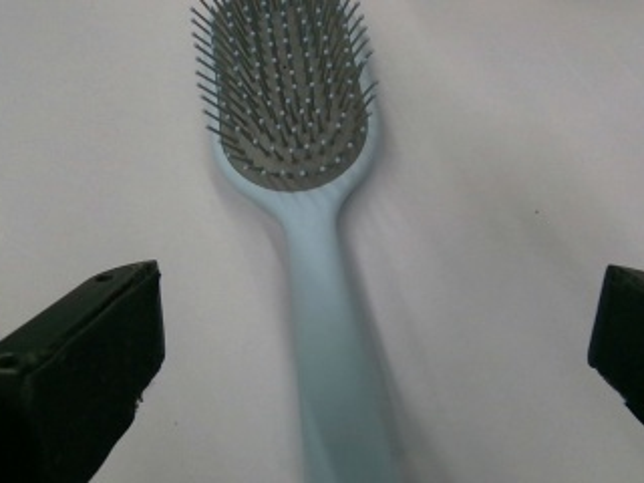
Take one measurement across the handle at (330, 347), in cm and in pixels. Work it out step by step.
Actual size ≈ 3.0 cm
Edge pixels: (296, 351), (370, 343)
Size in pixels = √((370 - 296)² + (351 - 343)²) = 74 px
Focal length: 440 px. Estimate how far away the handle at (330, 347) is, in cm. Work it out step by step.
Depth = focal length × actual size / size in pixels = 440 × 3.0 / 74 = 17.8 cm
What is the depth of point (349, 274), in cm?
18.4
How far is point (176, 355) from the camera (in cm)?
17.7
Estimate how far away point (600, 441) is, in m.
0.165
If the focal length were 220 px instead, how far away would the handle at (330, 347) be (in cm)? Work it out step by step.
Depth = focal length × actual size / size in pixels = 220 × 3.0 / 74 = 8.9 cm
